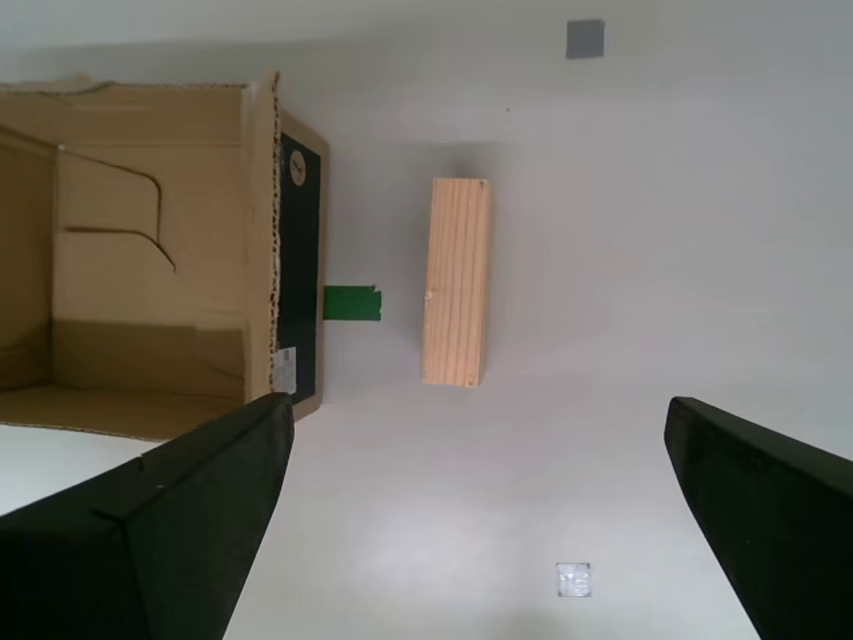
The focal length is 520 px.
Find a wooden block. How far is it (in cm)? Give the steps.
Pixel: (460, 220)
Edges: (451, 384), (462, 179)
Span in pixels = √((462 − 451)² + (384 − 179)²) = 205 px
Physical span ≈ 12.3 cm
Depth = focal length × physical span ÷ span in pixels = 520 × 12.3 ÷ 205 = 31.2 cm
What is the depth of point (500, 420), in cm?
37.3
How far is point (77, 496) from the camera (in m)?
0.063
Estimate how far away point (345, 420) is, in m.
0.392
